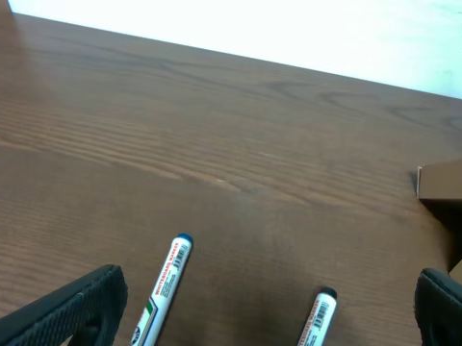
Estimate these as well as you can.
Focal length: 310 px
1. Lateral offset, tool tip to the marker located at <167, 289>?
0.071 meters to the left.
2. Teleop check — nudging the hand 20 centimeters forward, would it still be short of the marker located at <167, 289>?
No.
